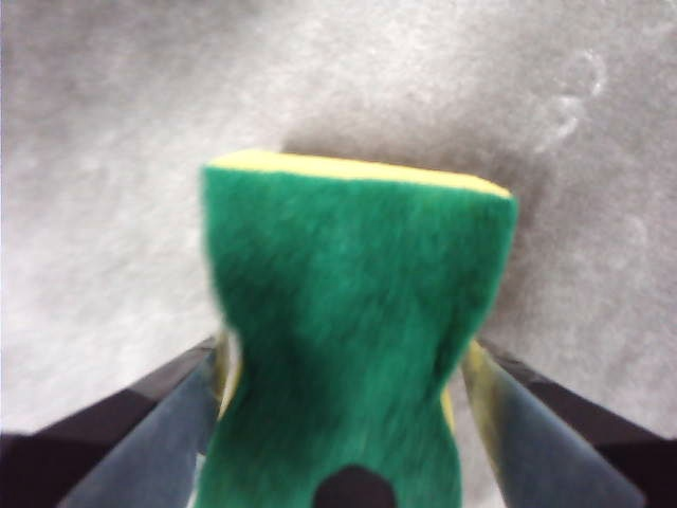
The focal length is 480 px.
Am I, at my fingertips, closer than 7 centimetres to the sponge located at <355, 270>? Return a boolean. True
